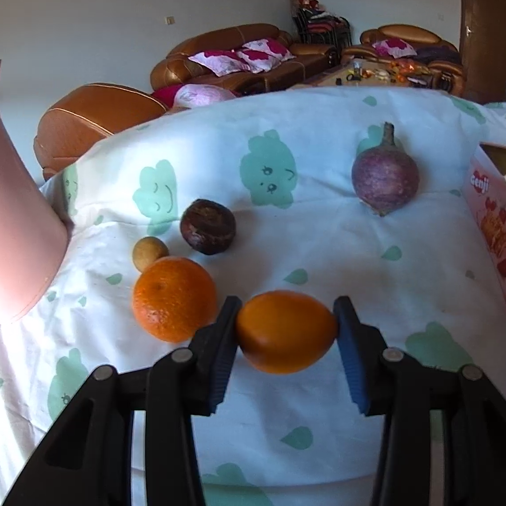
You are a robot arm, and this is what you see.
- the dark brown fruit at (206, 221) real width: 3.7 centimetres
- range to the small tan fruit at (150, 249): 16.1 centimetres
